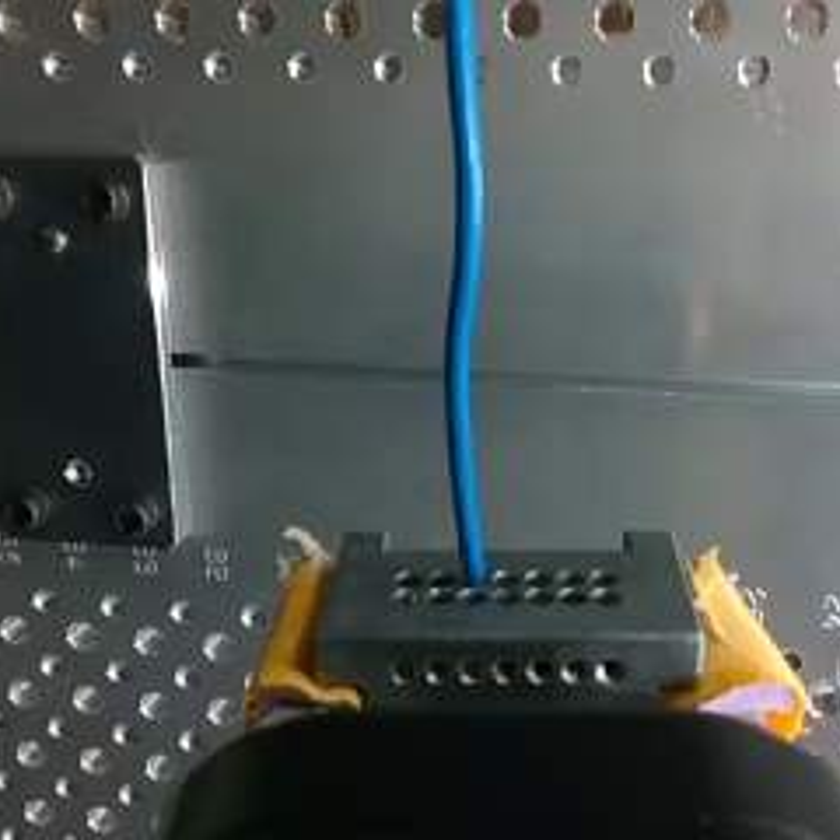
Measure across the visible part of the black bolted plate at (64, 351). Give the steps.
Real span: about 9.7 cm
Opposite edges: (53, 160), (76, 541)
Span in pixels = sqrt((76 - 53)^2 + (541 - 160)^2) = 382 px
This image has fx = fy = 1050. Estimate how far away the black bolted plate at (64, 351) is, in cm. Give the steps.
Distance = focal length * real span / span in pixels = 1050 * 9.7 / 382 = 26.7 cm
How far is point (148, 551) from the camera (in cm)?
28.4
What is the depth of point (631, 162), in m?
0.235
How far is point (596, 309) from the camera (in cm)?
24.6
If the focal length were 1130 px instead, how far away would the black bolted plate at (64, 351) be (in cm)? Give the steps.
Distance = focal length * real span / span in pixels = 1130 * 9.7 / 382 = 28.7 cm
